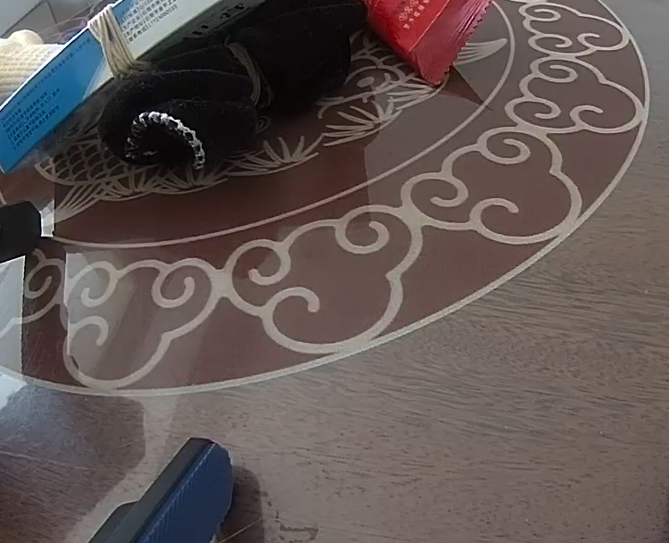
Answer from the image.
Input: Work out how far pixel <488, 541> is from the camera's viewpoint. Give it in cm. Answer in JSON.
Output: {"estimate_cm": 9.9}
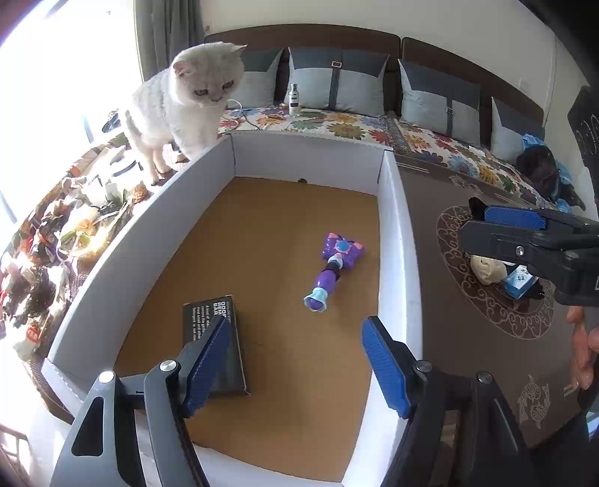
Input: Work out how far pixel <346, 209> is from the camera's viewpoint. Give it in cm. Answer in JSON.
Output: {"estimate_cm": 37.5}
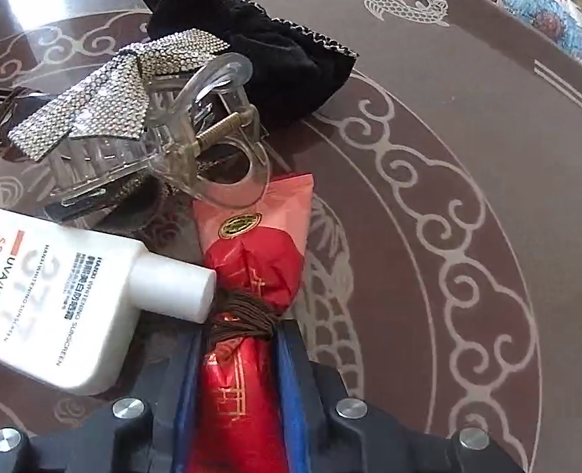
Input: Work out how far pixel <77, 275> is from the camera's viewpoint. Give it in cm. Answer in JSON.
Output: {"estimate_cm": 10.4}
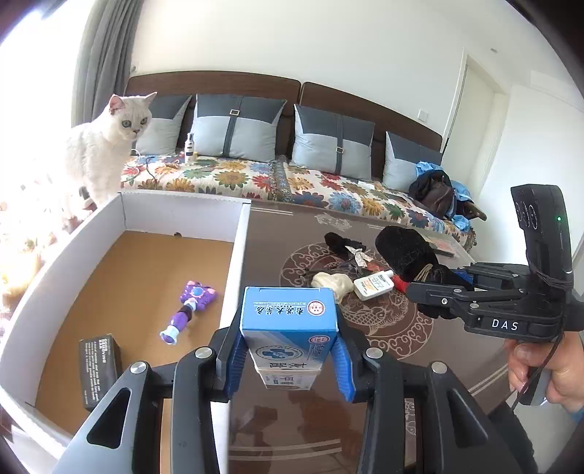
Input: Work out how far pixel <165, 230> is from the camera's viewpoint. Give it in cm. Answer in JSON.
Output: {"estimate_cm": 45.3}
